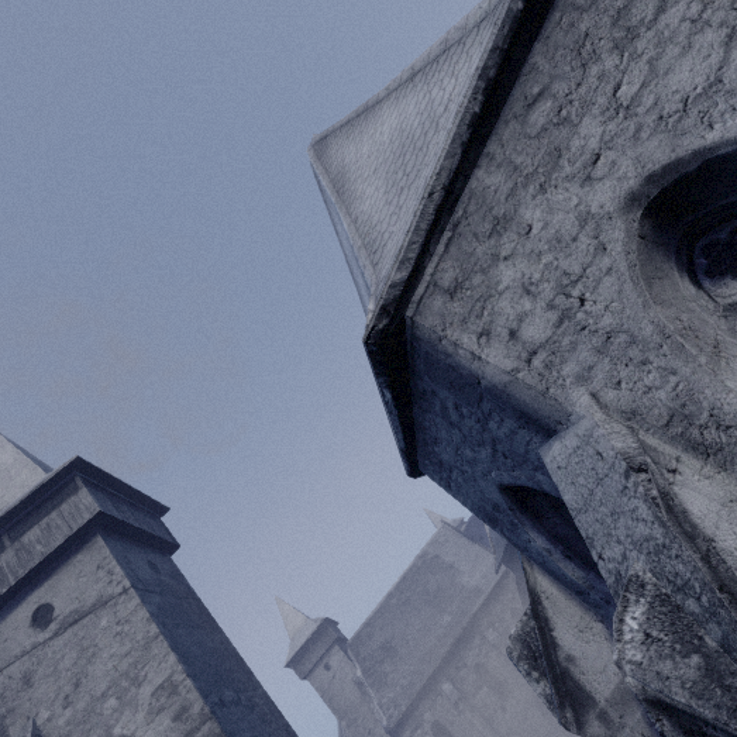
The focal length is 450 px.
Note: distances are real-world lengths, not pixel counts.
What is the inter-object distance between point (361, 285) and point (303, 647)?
37.5m

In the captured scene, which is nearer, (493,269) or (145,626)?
(493,269)

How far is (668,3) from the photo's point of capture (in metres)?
2.39

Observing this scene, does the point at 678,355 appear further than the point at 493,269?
No

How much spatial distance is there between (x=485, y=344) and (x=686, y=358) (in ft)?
3.67

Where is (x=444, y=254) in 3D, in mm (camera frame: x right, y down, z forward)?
(545, -812, 3154)

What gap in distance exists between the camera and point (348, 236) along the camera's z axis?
200 inches

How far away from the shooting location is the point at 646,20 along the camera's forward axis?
2.45 meters

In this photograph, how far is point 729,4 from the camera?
225cm

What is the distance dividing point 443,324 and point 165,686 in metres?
9.68

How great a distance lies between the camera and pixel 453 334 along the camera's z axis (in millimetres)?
3130

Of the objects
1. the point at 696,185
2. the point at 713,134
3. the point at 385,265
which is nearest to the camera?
the point at 713,134

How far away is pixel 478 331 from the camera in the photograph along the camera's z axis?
3.02m

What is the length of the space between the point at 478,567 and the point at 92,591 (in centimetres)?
3010

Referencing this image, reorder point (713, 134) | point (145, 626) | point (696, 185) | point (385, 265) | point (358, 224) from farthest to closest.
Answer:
point (145, 626) > point (358, 224) > point (385, 265) > point (696, 185) > point (713, 134)

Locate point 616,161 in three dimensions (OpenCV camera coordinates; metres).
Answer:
(1.44, -1.20, 2.54)

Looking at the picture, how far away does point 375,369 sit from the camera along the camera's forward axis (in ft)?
12.2

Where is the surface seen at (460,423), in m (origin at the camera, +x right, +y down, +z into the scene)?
(0.79, 0.46, 3.85)

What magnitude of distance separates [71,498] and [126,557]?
1935 millimetres

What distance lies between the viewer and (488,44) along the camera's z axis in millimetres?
2744

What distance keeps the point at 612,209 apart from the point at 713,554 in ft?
6.03

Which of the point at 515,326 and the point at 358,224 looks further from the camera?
the point at 358,224

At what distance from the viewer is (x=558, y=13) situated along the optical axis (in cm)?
271
